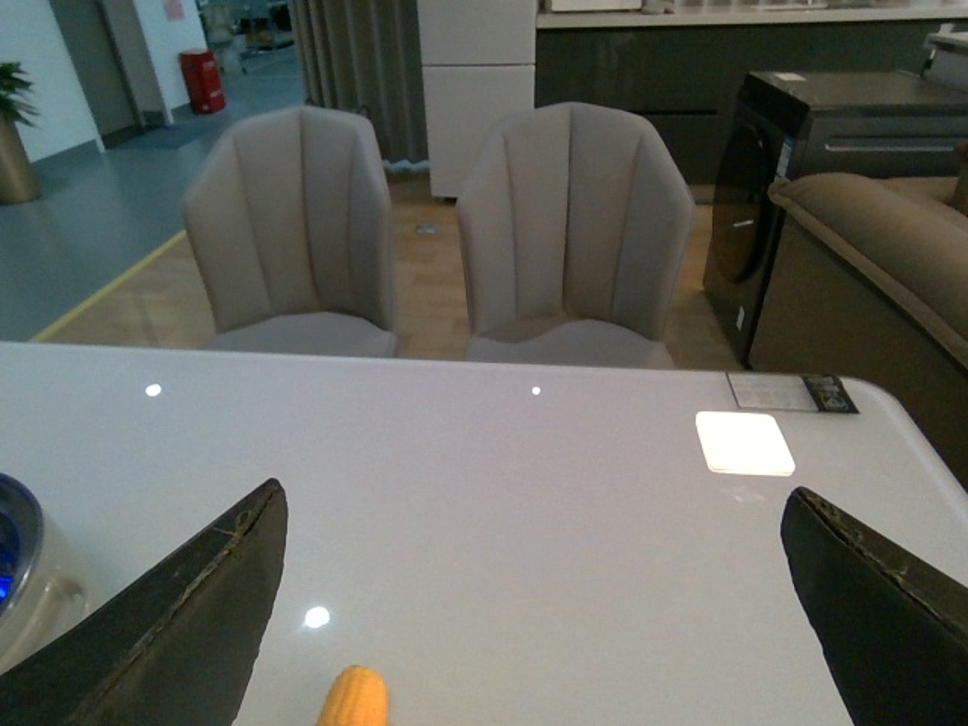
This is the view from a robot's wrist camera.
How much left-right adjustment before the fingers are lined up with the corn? Close to 0.087 m left.
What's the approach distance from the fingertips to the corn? About 0.141 m, forward only.
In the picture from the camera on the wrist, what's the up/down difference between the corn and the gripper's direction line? Around 0.294 m down, I think.
